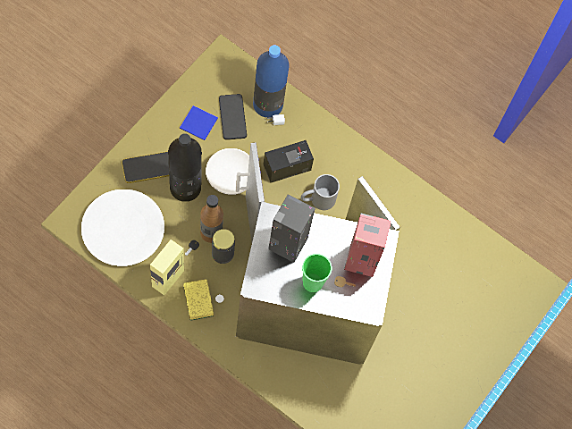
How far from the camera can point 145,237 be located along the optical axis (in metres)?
3.342

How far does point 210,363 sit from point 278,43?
1.206 metres

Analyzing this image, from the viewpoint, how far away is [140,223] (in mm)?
3356

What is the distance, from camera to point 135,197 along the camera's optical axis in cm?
337.4

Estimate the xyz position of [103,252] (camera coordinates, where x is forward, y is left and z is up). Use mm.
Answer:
(3309, 496, -103)

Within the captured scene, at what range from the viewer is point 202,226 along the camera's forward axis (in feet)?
10.747

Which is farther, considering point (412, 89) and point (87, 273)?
point (412, 89)

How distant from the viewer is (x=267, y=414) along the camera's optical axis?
3868 millimetres

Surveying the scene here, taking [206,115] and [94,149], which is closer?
[206,115]

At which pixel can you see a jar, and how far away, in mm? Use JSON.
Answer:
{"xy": [222, 246], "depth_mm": 3228}

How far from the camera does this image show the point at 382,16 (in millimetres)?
4455

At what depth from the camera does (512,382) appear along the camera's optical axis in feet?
13.009

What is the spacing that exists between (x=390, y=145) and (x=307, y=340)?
4.199ft

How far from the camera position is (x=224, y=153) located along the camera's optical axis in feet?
11.225

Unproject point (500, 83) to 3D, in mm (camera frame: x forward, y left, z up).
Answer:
(4384, -769, 470)

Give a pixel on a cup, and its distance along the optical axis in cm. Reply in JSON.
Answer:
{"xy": [315, 272], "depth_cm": 295.4}

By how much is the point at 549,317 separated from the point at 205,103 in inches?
45.00

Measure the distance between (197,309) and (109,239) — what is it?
1.042ft

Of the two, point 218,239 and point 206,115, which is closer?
point 218,239
